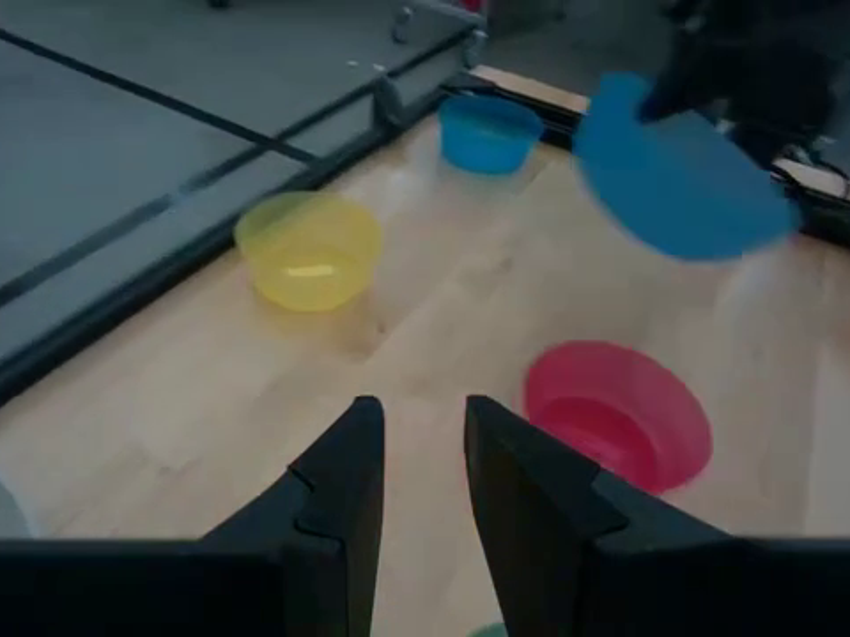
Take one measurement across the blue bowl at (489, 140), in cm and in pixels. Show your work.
Actual span: about 11.0 cm
Edges: (441, 130), (538, 141)
Span in pixels = sqrt((538 - 441)^2 + (141 - 130)^2) = 98 px
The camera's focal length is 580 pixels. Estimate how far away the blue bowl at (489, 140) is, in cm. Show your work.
Distance from the camera = focal length * actual span / span in pixels = 580 * 11.0 / 98 = 65.1 cm
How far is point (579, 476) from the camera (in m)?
0.073
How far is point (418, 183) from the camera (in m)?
0.635
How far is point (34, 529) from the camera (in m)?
0.270
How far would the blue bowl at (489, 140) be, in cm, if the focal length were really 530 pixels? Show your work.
Distance from the camera = focal length * actual span / span in pixels = 530 * 11.0 / 98 = 59.5 cm
